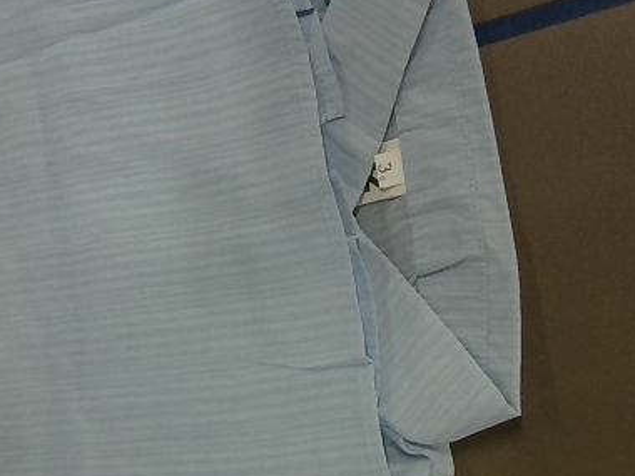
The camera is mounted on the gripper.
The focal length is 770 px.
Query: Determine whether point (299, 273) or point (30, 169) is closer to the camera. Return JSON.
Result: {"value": "point (299, 273)"}
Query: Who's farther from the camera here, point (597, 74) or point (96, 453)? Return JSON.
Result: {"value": "point (96, 453)"}
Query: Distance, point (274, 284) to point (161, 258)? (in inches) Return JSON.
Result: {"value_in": 2.4}
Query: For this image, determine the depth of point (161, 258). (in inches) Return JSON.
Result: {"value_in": 14.7}
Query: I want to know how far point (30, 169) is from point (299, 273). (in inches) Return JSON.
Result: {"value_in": 6.3}
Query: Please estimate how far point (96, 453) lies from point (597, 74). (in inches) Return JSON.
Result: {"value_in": 11.4}
